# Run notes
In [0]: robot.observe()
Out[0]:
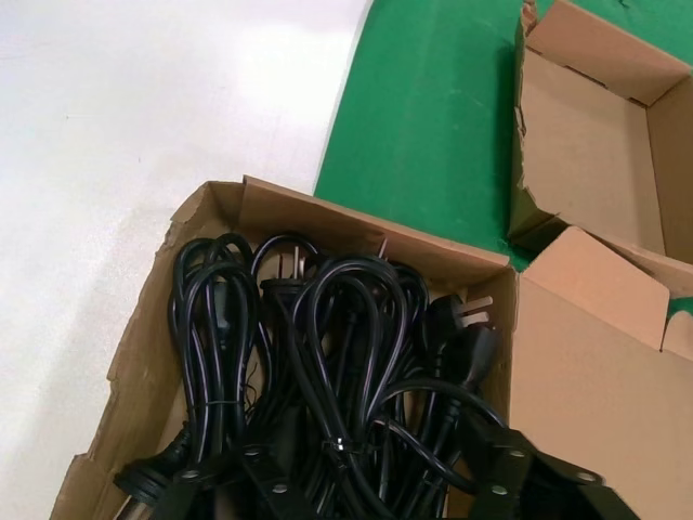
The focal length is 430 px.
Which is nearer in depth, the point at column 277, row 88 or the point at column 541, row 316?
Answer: The point at column 541, row 316 is nearer the lens.
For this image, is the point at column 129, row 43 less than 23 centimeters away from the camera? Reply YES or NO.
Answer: NO.
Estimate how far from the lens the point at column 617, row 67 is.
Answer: I'd say 44.6 centimeters.
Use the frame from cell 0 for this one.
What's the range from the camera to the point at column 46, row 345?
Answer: That's 23.4 centimeters.
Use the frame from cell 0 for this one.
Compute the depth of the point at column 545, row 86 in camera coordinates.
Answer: Roughly 43.7 centimeters from the viewpoint.
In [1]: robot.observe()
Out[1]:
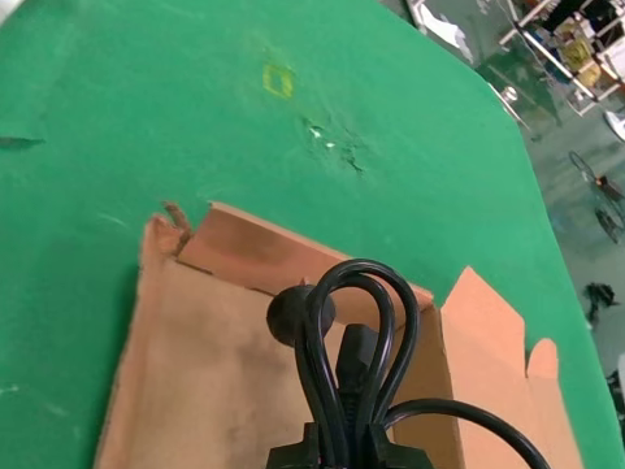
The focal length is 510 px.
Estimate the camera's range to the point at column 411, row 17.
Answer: Somewhere near 310.1 centimeters.
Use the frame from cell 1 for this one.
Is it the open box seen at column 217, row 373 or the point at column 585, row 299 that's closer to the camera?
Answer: The open box seen at column 217, row 373 is the nearer one.
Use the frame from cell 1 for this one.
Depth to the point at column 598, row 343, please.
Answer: About 237.0 centimeters from the camera.
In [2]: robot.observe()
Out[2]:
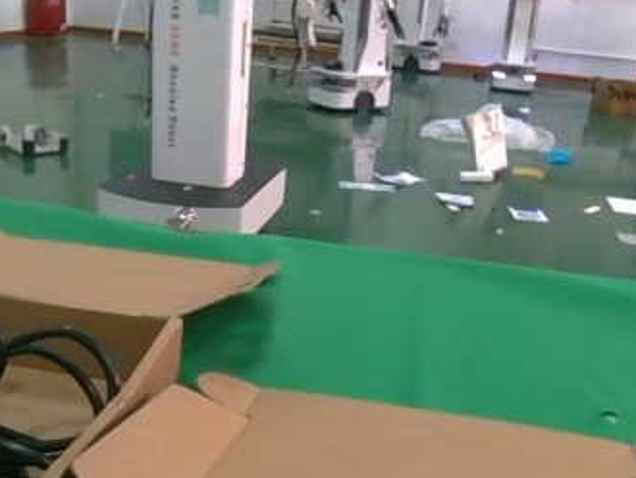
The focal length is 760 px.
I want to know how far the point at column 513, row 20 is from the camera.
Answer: Approximately 651.2 centimeters.
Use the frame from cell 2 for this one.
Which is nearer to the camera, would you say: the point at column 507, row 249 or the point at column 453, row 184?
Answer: Pretty sure it's the point at column 507, row 249.
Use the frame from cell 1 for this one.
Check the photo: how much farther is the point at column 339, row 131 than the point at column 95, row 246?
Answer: The point at column 339, row 131 is farther by 21.4 centimeters.
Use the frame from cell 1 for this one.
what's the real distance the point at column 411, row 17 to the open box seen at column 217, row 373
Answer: ~319.7 centimeters
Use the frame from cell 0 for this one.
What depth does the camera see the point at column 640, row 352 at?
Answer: It's 33.1 centimeters away.
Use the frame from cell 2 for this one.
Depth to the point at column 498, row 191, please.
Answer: I'd estimate 397.4 centimeters.
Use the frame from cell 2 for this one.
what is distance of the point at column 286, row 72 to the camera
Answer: The camera is 612.9 centimeters from the point at column 286, row 72.
